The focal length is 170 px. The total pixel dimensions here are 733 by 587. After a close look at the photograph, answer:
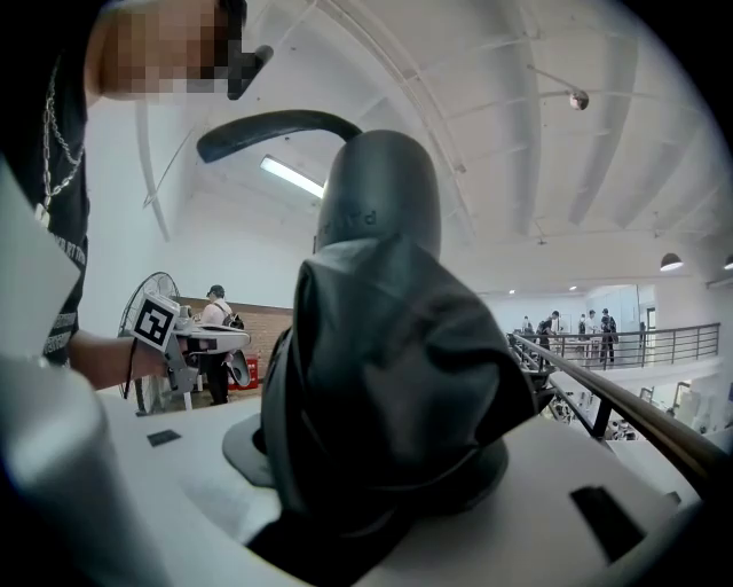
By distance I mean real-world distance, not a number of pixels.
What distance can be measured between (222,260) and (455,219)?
161.57 inches

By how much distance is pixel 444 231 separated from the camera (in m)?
3.59

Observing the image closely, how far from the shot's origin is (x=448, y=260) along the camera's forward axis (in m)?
4.41

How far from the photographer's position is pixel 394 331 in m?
0.08

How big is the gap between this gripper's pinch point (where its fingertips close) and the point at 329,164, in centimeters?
245.8

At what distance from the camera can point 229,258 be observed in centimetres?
206.4

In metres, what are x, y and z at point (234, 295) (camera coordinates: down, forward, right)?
(0.012, 2.152, -1.937)

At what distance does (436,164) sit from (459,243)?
2.71m

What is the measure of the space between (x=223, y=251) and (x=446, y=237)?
4.41m

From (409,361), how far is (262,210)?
313.3cm

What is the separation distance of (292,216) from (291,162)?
1.11 m

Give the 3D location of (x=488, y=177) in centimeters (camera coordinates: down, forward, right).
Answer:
(-174.8, 197.1, 180.3)

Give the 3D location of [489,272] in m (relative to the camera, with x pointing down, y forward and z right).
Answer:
(-0.541, 3.704, 2.988)

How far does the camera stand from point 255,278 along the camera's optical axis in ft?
7.92

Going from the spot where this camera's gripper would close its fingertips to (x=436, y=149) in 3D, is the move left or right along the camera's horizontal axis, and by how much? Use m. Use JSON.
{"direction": "right", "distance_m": 0.835}

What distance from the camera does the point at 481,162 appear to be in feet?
5.74

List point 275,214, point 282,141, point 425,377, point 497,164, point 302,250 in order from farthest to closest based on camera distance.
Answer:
point 302,250, point 275,214, point 497,164, point 282,141, point 425,377

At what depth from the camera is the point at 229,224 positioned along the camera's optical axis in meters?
2.00

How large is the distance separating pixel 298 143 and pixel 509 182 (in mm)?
3024

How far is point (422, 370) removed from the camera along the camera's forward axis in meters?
0.07

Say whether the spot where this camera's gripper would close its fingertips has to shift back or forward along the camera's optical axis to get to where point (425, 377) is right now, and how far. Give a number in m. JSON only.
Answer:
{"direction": "back", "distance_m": 0.032}

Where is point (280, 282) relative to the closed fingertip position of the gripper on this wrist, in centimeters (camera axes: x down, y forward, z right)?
(-25.3, 264.2, -147.7)

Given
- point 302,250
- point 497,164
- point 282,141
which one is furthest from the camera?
point 302,250

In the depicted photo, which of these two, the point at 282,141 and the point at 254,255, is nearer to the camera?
the point at 282,141

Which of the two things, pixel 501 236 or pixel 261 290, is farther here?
pixel 501 236

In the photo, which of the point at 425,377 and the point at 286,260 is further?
the point at 286,260

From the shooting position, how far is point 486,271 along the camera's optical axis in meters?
3.76
